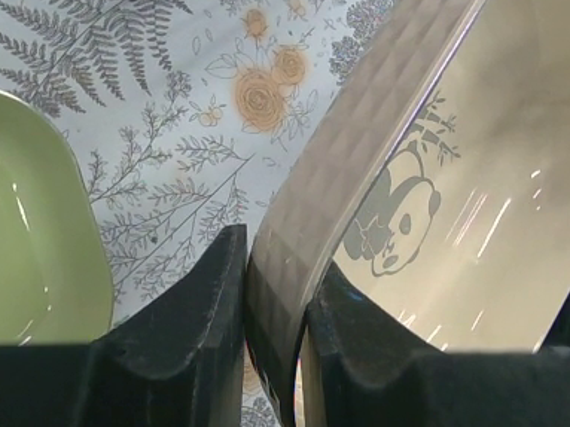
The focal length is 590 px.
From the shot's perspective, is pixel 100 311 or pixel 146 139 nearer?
pixel 100 311

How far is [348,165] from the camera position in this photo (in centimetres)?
10.7

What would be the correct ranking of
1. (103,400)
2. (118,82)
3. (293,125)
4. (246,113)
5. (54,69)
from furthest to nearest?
(293,125), (246,113), (118,82), (54,69), (103,400)

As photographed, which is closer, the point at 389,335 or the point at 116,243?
the point at 389,335

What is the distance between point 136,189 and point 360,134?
0.249m

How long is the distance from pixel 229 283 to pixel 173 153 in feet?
0.856

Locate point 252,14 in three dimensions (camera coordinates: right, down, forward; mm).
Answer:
(-23, -142, 406)

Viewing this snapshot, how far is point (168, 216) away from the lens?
1.141 ft

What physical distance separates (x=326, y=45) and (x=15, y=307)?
0.293 meters

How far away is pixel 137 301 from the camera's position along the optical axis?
1.083ft

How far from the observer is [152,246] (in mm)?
339

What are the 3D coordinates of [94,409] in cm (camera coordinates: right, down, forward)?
(-1.1, 1.1, 3.5)

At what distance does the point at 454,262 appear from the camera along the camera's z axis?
0.693 ft

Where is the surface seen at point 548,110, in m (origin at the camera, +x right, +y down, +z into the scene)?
(0.091, -0.035, 0.199)

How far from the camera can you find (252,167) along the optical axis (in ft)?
1.282

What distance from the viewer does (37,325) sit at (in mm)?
278

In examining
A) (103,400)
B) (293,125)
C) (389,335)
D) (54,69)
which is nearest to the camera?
(103,400)

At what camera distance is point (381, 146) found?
10.2 centimetres

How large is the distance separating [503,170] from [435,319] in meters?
0.058

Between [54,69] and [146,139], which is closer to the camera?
[54,69]

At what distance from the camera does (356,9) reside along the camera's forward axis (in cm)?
47.6

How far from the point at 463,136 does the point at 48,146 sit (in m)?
0.183

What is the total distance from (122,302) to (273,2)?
238 mm
